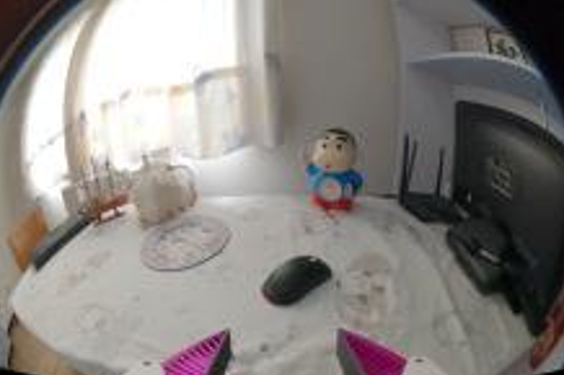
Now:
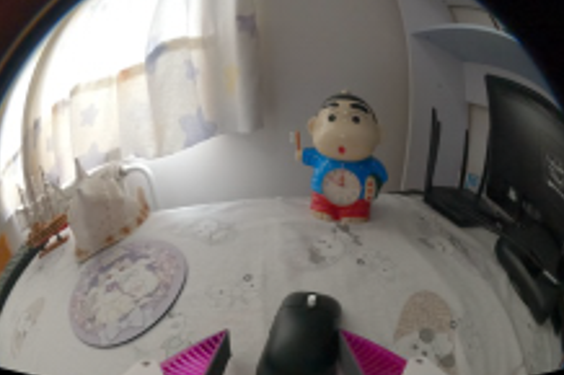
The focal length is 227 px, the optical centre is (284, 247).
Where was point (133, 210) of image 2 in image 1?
[186, 196]
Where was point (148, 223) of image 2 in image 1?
[198, 206]
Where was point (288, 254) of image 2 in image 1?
[292, 227]
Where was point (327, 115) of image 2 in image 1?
[321, 143]
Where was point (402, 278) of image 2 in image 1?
[360, 244]
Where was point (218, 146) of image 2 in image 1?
[249, 154]
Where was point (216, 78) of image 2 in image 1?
[248, 101]
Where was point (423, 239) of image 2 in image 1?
[385, 226]
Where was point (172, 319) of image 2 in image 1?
[222, 255]
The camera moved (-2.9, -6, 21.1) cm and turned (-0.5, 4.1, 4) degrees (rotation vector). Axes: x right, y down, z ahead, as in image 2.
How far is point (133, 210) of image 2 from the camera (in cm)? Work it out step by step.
Same point in image 1: (186, 196)
Lens distortion: too large to triangulate
Estimated depth ≈ 40.1 cm
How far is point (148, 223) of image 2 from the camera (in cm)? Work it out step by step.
Same point in image 1: (198, 206)
Lens distortion: too large to triangulate
Estimated depth ≈ 41.5 cm
